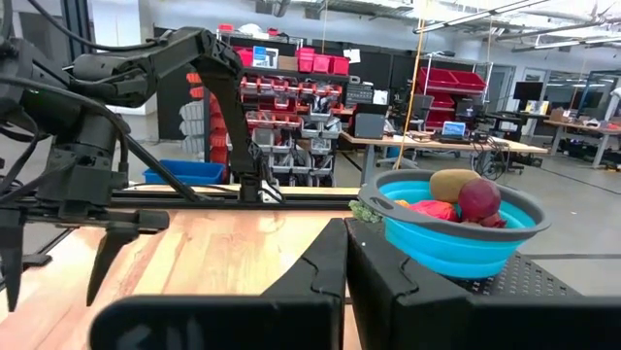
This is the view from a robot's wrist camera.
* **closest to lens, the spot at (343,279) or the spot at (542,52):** the spot at (343,279)
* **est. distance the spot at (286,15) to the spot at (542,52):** 4.41 m
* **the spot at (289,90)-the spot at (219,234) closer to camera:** the spot at (219,234)
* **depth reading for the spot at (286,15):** 5.09 m
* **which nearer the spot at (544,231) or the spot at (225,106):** the spot at (225,106)
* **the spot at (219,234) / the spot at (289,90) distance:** 1.87 m
